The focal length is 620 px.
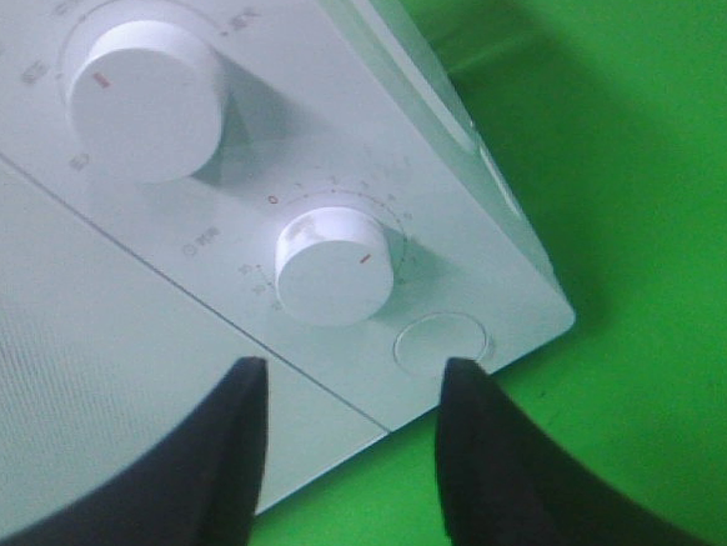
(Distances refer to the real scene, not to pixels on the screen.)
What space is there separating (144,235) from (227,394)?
0.107 metres

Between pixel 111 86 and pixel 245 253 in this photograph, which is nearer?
pixel 111 86

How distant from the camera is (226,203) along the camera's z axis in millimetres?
185

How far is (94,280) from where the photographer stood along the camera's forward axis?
0.200 m

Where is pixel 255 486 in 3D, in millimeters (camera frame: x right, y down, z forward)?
(-18, 36, 107)

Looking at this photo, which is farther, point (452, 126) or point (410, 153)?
point (452, 126)

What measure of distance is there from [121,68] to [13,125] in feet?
0.139

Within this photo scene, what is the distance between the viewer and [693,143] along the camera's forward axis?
270mm

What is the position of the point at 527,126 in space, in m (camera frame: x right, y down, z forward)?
(0.094, -0.084, 0.357)

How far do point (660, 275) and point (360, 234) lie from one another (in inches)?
5.13

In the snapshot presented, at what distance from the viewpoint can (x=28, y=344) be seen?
214mm

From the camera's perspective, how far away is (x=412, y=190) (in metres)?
0.191

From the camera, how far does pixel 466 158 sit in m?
0.234

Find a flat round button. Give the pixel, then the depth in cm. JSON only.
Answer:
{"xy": [440, 341], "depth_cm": 23.3}

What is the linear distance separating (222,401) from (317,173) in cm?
10.1

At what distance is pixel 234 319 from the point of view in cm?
21.6

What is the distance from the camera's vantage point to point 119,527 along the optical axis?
0.210 ft

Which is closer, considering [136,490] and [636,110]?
[136,490]
